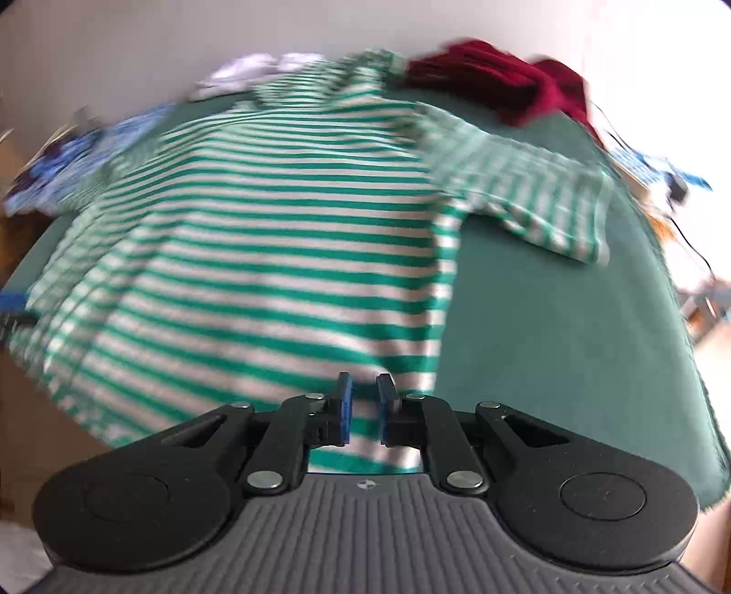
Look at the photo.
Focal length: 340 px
<question>Point <553, 126> to point <438, 25>, how far in m?</question>
<answer>The distance is about 0.41 m.</answer>
<question>Is point <146, 190> at less than 0.16 m from the camera? True or false?</question>
<answer>false</answer>
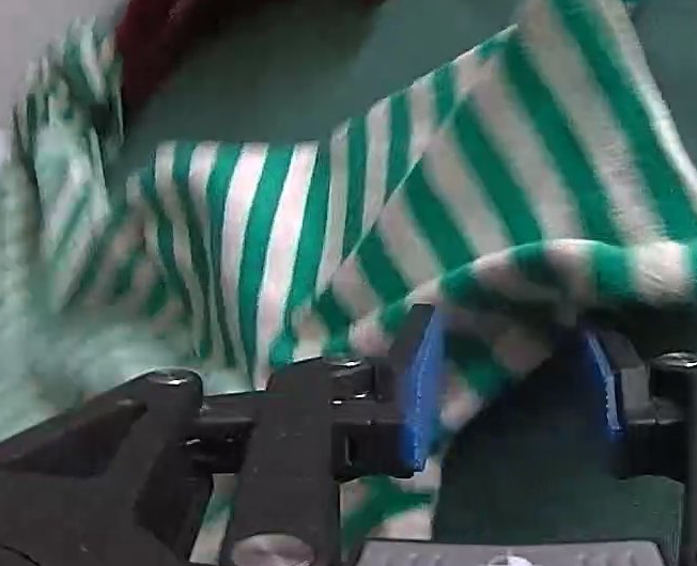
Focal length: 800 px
<question>Point <22, 352> to point <586, 487>, how far in m?</question>
<answer>The distance is about 0.32 m.</answer>
<question>Is point <22, 352> at less than 0.2 m from the camera? True or false?</question>
<answer>false</answer>
